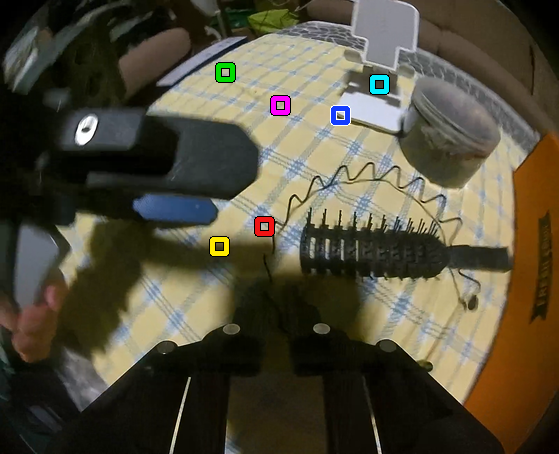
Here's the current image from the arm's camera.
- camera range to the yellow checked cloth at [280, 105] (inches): 7.4
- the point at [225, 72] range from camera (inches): 9.3
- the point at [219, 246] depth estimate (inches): 5.6
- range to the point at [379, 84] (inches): 7.2
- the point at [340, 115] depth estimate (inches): 6.6
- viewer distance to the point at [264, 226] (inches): 5.6
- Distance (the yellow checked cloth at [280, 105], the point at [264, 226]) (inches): 5.2
